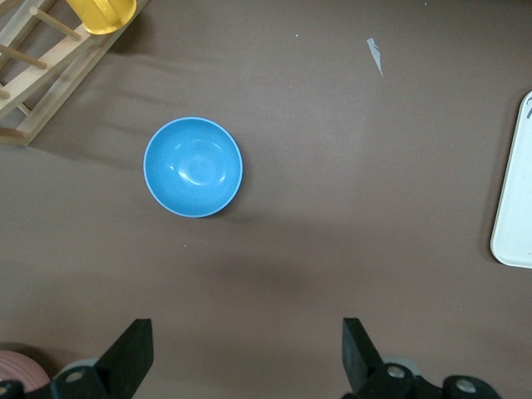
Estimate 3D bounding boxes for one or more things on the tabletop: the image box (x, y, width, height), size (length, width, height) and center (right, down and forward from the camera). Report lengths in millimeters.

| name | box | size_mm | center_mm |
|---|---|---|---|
| blue bowl | [144, 117, 99, 101] | [134, 131, 47] | [-100, -45, 465] |

